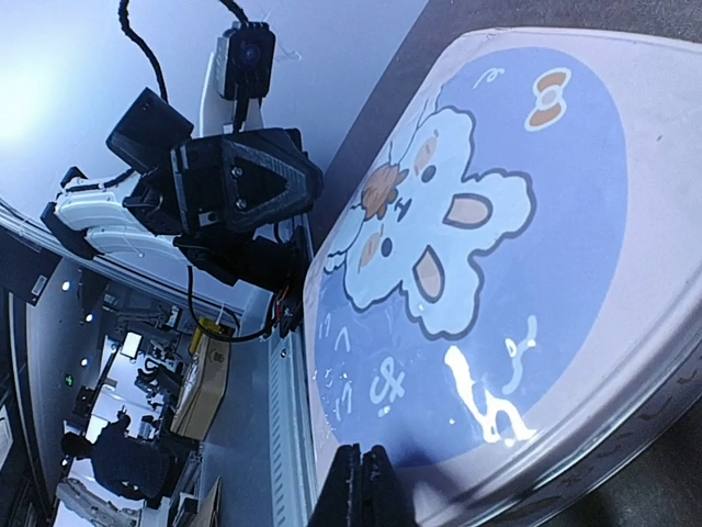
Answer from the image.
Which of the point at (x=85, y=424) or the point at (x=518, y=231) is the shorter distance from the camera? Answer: point at (x=518, y=231)
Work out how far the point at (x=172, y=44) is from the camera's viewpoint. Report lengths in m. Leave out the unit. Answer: 0.490
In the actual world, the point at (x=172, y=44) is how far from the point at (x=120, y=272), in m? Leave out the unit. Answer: 0.442
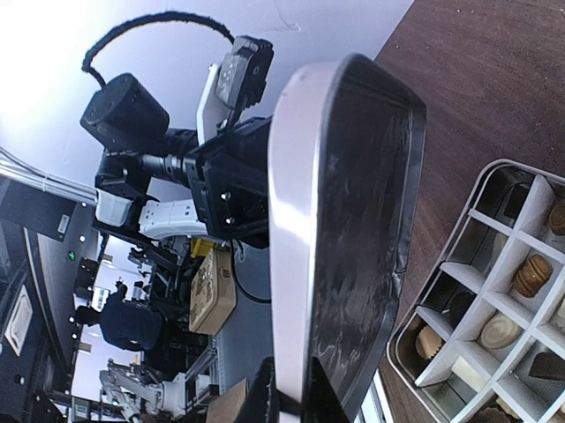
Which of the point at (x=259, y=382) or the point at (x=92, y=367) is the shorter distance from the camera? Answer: point at (x=259, y=382)
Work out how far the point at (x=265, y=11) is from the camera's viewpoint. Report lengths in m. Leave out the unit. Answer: 0.434
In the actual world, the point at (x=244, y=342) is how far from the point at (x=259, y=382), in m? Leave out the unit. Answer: 0.565
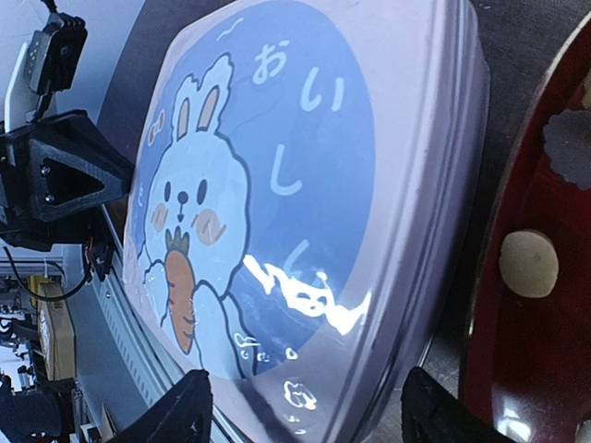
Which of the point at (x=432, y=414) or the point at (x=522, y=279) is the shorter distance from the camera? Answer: point at (x=432, y=414)
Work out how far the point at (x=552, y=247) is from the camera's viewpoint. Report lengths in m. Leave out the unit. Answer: 0.082
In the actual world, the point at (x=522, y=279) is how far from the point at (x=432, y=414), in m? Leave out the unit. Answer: 0.060
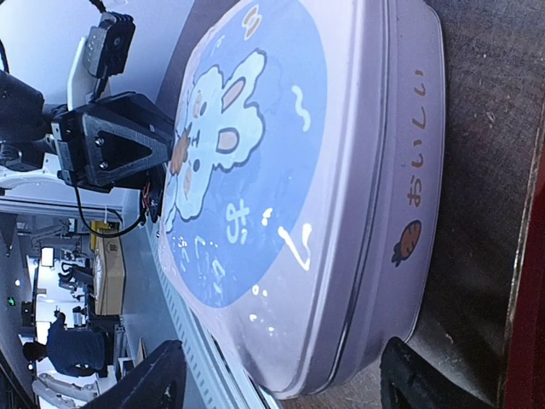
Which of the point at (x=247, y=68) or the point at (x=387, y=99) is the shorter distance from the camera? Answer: point at (x=387, y=99)
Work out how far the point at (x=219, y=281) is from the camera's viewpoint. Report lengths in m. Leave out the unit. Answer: 0.120
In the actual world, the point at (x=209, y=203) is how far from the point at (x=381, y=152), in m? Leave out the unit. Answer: 0.081
